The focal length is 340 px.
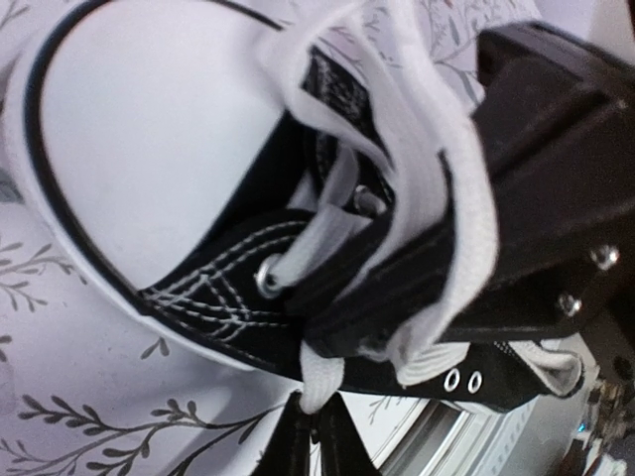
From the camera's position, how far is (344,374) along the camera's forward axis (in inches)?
3.30

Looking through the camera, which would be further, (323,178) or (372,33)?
(372,33)

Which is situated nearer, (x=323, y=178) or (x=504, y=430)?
(x=323, y=178)

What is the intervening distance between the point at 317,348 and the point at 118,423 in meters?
0.065

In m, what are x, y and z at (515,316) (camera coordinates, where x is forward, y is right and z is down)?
(0.071, 0.049, 0.020)

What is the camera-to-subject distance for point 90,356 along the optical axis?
7.4 centimetres

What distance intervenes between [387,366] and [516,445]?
0.262 meters

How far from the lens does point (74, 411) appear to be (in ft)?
0.226

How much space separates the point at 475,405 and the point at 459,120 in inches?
5.17

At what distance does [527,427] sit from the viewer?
0.785ft

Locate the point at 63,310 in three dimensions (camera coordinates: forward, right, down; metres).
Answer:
(0.071, -0.066, 0.020)

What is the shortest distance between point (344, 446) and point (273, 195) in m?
0.056

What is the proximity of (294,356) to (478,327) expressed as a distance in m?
0.043

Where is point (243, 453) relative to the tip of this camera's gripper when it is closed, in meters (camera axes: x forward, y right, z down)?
(0.003, -0.024, 0.023)

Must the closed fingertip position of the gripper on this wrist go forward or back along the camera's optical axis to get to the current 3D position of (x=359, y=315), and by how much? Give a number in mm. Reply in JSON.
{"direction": "back", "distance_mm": 32}

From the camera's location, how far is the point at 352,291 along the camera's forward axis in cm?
6.5

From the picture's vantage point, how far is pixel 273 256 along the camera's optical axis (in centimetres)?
6.4

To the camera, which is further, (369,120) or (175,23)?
(369,120)

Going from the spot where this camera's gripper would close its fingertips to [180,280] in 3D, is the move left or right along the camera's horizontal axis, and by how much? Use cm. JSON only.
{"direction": "left", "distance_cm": 2.4}

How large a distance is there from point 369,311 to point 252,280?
23 mm

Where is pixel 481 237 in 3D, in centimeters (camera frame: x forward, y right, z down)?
(4.7, 2.5, 0.1)

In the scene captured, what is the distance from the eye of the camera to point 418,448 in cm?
14.8

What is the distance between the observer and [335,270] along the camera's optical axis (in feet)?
0.218

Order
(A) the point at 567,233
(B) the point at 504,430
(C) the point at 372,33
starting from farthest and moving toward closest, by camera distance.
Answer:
(B) the point at 504,430
(C) the point at 372,33
(A) the point at 567,233

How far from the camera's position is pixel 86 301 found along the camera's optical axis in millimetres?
74

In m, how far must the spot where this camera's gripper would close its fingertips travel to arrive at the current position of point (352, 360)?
0.023

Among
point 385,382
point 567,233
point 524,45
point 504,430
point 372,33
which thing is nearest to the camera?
point 567,233
